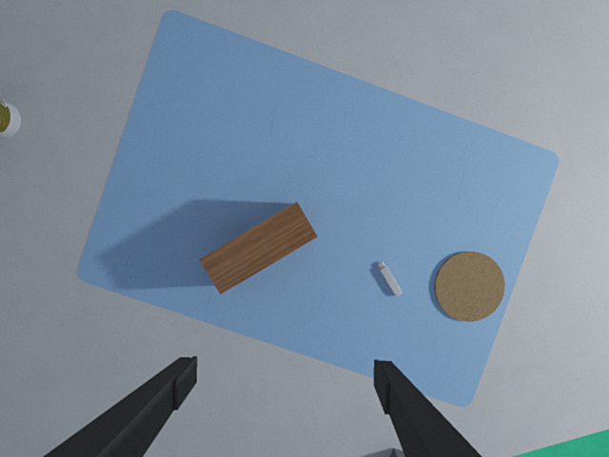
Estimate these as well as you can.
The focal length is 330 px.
(1) Which has more distance from the camera: the coaster at pixel [469, 286] or the block at pixel [258, 248]?
Solution: The coaster.
(2) Compute the depth of the plug at pixel [389, 279] in camera coordinates. (Unit: millimeters)
Solution: 427 mm.
(3) The surface at [250, 407] to the surface at [368, 333], how far, in millimeters?
Solution: 182 mm.
(4) If I drew a straight line from the surface at [252, 224] to the block at pixel [258, 248], how long would it be, in millimeters?
Solution: 62 mm.
(5) How distant is the plug at pixel [389, 279] from the coaster at pixel [469, 286], in millimeters?
Solution: 107 mm.
